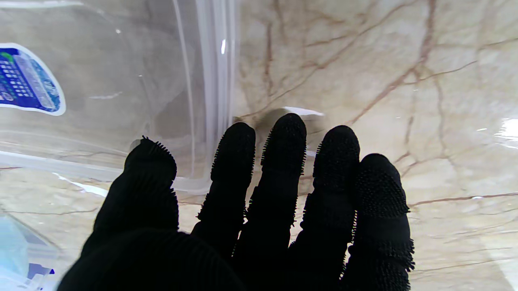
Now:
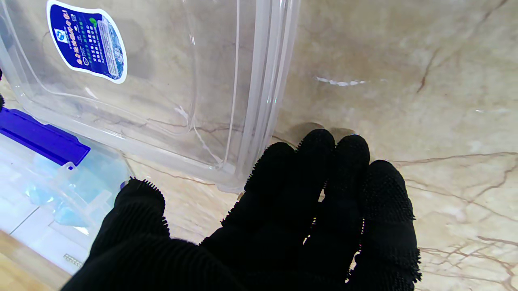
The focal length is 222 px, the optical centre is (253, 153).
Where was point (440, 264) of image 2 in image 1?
hidden
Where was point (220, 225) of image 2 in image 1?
hidden
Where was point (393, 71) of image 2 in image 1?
[130, 77]
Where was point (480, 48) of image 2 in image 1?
[163, 48]
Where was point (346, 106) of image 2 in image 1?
[125, 112]
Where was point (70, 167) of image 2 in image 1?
out of view
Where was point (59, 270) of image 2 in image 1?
out of view
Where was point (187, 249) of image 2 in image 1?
on the gripper
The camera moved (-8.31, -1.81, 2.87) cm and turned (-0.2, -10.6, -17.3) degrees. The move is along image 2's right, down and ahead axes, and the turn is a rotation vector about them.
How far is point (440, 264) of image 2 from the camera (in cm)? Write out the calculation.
In image 1: hidden, so can't triangulate
Depth ≈ 14.7 cm
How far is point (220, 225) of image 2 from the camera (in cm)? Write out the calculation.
In image 1: hidden, so can't triangulate
Depth ≈ 26.3 cm
